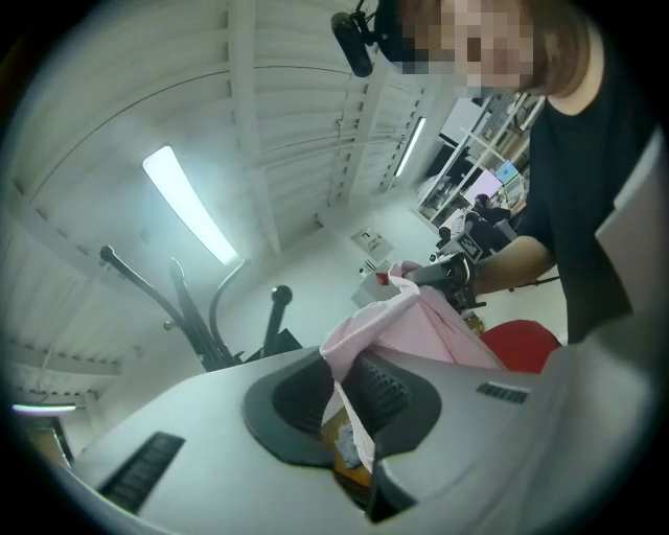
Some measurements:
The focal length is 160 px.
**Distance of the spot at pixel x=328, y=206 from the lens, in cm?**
275

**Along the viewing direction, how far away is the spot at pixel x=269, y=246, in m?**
2.31

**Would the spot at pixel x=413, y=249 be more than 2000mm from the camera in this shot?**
Yes.

